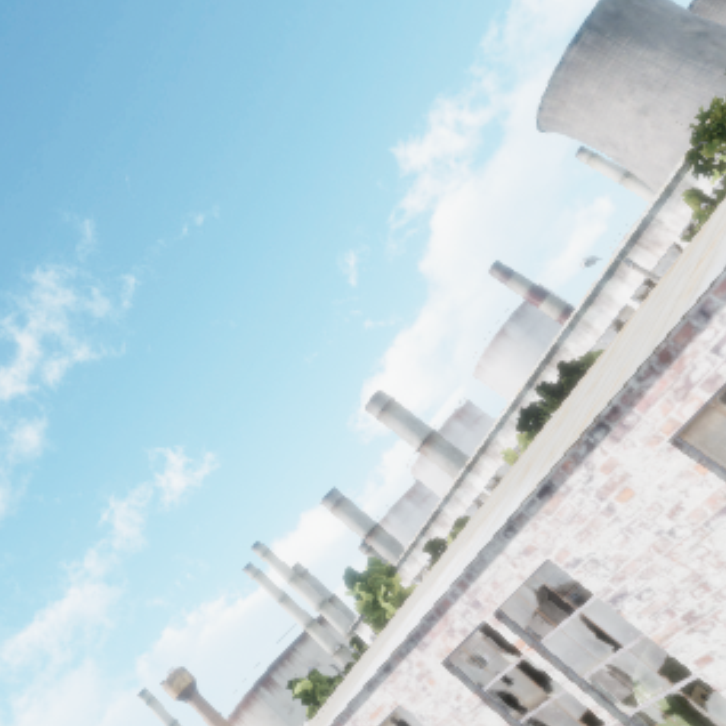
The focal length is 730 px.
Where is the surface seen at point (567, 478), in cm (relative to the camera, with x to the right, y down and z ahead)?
(253, 158, 983)

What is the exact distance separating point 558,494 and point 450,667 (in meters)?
4.78

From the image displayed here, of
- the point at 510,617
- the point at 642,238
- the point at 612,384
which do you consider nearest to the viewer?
the point at 612,384

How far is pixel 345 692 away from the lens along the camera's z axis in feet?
60.8

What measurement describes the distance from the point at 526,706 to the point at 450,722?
53.5 ft

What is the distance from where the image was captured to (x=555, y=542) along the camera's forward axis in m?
10.3

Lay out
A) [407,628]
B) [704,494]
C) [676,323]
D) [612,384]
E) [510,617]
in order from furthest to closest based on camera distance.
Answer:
[407,628]
[510,617]
[612,384]
[704,494]
[676,323]

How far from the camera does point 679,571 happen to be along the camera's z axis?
945 cm

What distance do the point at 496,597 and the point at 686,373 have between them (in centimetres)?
473

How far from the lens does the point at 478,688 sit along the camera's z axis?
41.7ft

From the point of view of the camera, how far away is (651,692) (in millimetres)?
11500

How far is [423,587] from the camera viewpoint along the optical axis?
18.1 m

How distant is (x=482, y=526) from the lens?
1371 centimetres

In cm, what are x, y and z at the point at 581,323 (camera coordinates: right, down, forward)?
(1238, -183, 4683)

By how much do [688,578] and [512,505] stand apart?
2474 mm

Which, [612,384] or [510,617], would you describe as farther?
[510,617]

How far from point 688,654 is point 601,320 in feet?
124

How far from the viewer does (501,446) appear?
53602mm

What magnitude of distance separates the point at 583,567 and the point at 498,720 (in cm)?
419

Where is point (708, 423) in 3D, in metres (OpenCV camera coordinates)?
(4.92, 1.03, 11.66)

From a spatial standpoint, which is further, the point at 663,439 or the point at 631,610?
the point at 631,610

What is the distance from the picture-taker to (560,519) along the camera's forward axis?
1014 cm
